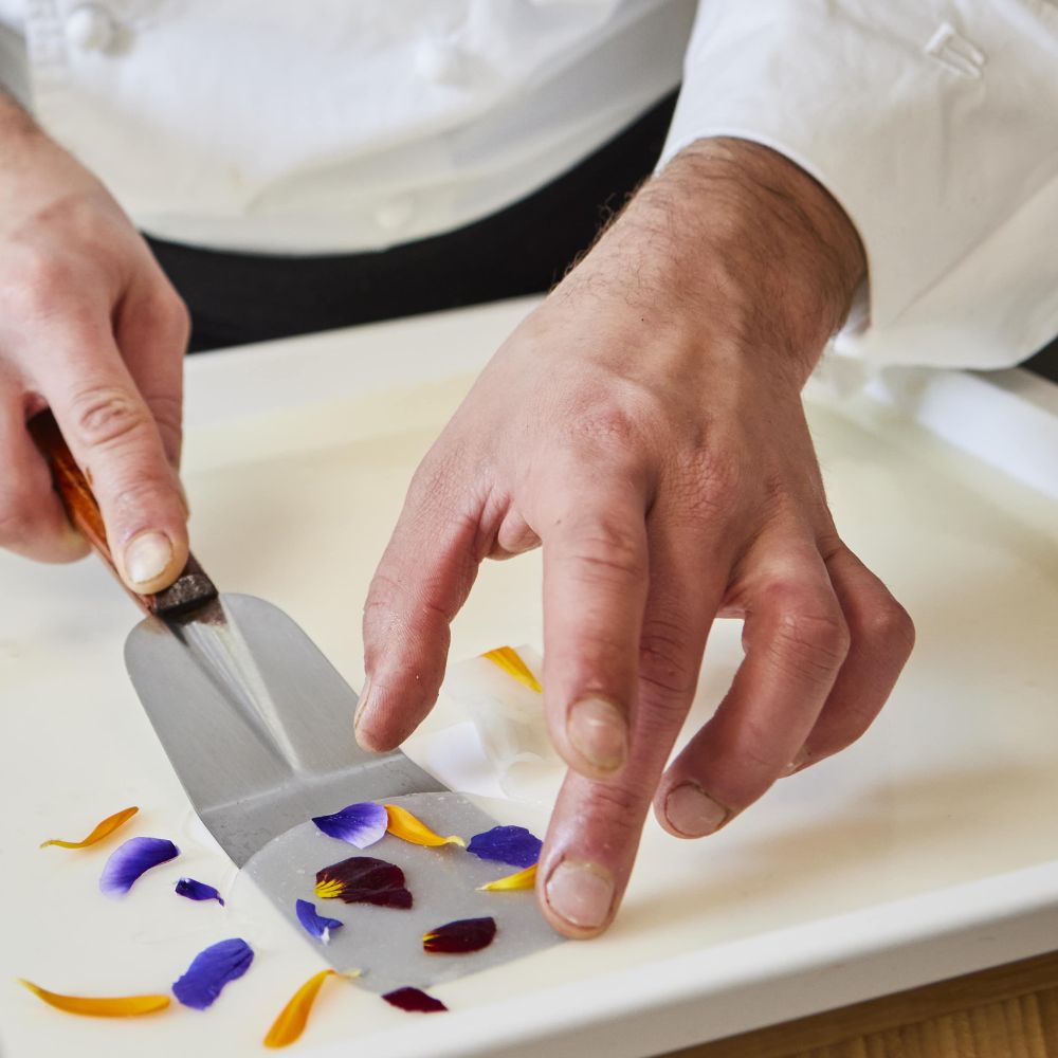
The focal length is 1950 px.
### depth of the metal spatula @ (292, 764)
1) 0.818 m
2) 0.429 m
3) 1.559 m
2) 0.429 m

